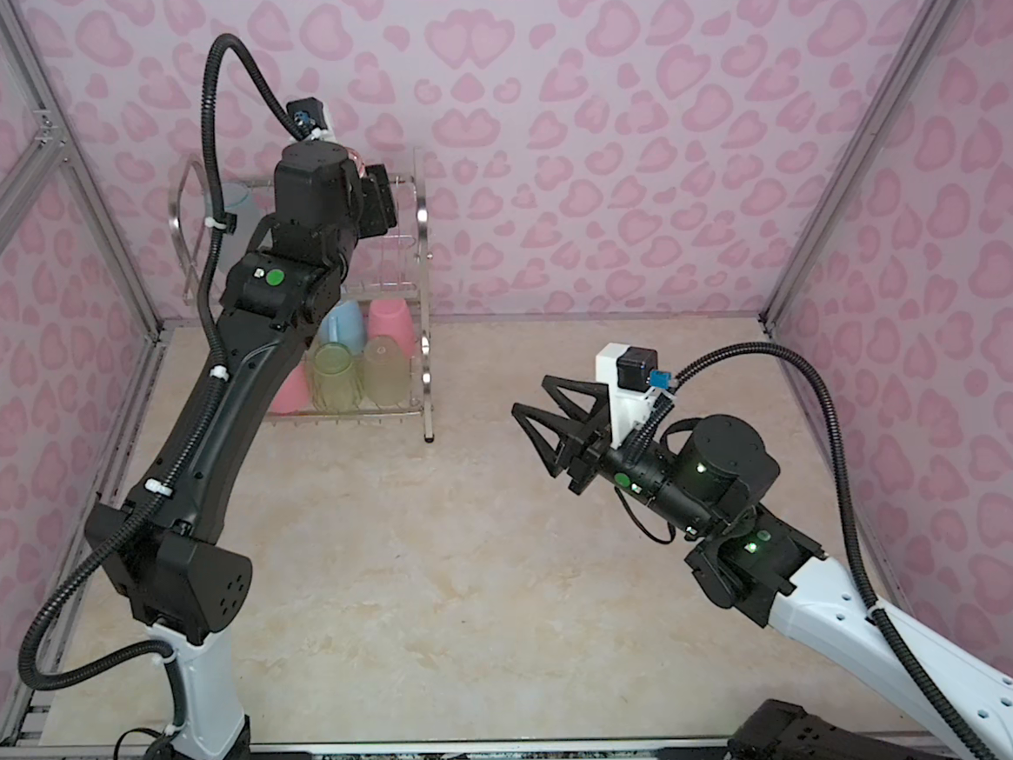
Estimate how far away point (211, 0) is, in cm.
84.7
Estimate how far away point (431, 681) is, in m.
0.83
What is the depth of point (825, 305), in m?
1.12
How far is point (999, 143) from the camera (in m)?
0.78
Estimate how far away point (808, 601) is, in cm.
50.7
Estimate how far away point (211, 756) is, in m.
0.62
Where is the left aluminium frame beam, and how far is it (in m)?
(47, 147), 0.907 m
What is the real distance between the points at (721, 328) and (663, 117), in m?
0.43
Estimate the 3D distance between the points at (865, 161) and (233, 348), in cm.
98.8
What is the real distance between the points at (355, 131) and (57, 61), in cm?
41.2
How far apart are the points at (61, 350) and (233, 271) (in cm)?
60.0
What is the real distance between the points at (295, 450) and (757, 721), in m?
0.71
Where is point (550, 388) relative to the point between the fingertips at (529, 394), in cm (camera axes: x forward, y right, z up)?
1.2, 2.4, 0.6
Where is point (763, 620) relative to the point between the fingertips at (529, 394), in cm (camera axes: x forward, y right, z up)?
-13.1, 17.5, -18.5
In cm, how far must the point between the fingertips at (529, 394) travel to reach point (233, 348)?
30.6
